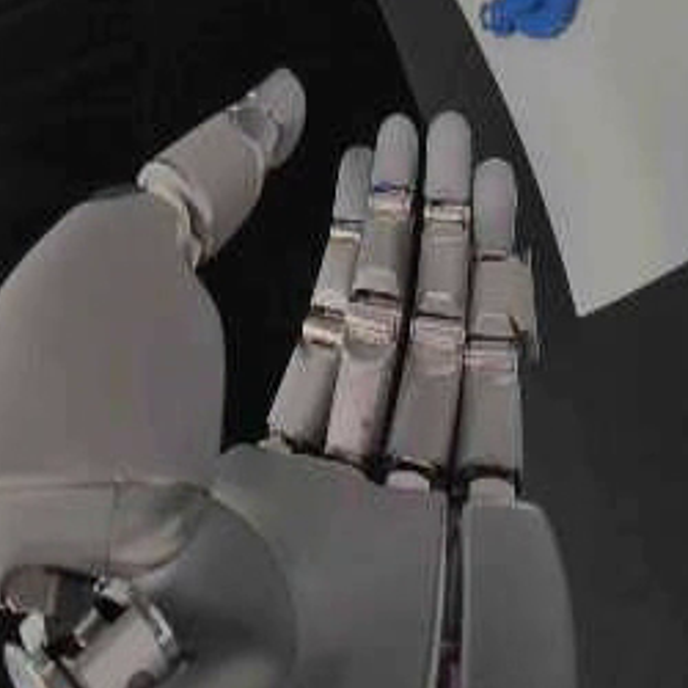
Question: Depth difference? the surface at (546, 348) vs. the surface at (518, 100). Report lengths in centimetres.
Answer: 5.6

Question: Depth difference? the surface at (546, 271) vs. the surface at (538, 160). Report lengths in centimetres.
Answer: 3.8

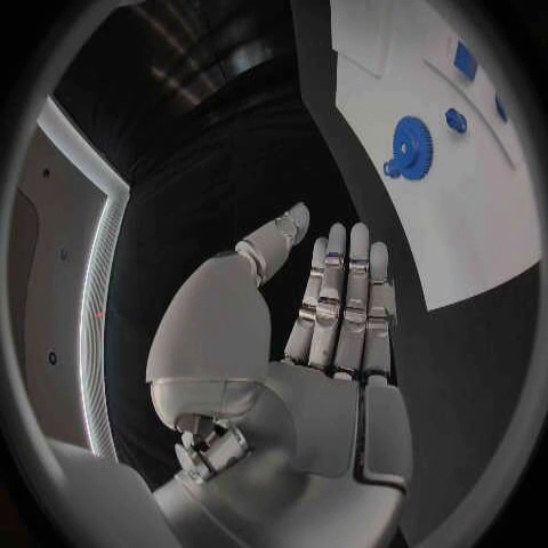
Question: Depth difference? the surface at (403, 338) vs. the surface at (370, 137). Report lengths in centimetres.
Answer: 4.1

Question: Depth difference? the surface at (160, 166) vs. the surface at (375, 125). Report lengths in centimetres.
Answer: 106.1

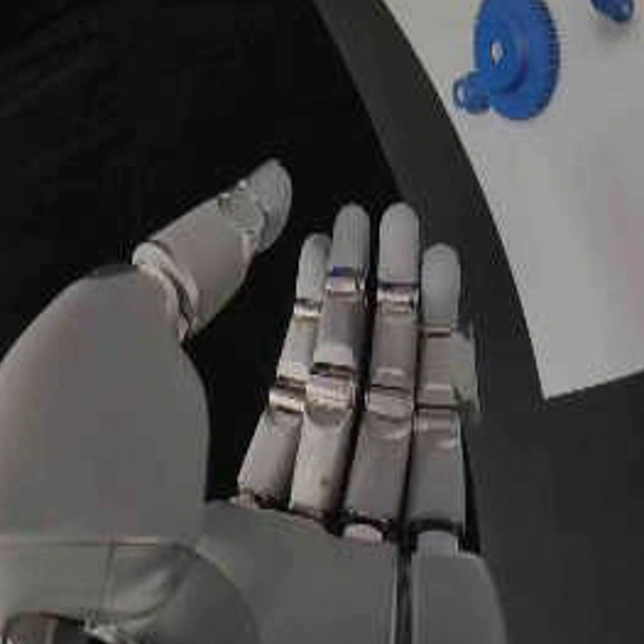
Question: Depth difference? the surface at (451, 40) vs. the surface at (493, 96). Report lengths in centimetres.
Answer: 3.2

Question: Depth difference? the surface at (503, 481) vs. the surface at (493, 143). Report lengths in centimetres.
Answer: 7.8

